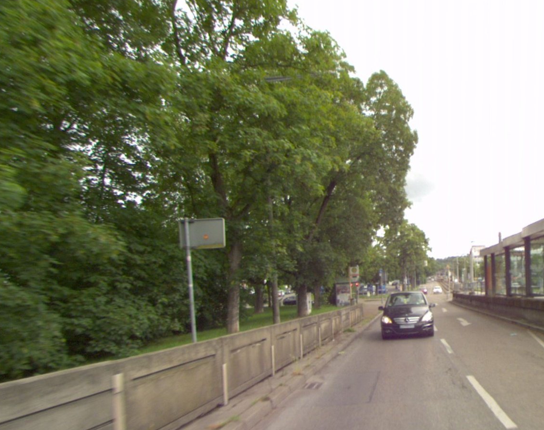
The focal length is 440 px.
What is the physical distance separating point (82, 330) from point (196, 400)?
16.8 ft

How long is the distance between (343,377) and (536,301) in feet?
35.7

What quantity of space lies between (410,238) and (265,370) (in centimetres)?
7295

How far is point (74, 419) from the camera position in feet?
11.8

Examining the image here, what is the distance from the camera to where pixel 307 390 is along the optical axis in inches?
303

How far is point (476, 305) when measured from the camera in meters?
27.3

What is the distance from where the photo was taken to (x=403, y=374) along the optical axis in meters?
8.37

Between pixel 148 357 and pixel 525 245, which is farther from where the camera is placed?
pixel 525 245

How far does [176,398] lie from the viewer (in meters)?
4.96

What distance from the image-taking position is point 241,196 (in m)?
15.1

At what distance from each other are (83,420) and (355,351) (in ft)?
31.3

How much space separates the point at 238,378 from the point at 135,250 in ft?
21.2

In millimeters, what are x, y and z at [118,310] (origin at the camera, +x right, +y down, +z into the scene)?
(-3140, 2148, 10814)

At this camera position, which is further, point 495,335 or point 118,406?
point 495,335

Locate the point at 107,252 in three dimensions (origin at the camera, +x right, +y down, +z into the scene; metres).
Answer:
(-2.07, 0.57, 6.91)

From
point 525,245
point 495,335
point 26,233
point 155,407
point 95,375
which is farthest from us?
point 525,245

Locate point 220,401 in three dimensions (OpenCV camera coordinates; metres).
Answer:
(-0.64, 2.39, 5.80)

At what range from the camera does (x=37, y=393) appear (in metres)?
7.38

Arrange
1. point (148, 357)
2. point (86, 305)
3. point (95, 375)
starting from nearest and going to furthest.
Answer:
point (95, 375), point (86, 305), point (148, 357)

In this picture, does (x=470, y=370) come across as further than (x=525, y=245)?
No

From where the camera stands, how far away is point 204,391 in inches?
218

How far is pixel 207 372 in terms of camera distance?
5.67m

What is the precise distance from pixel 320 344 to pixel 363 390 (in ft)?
15.2
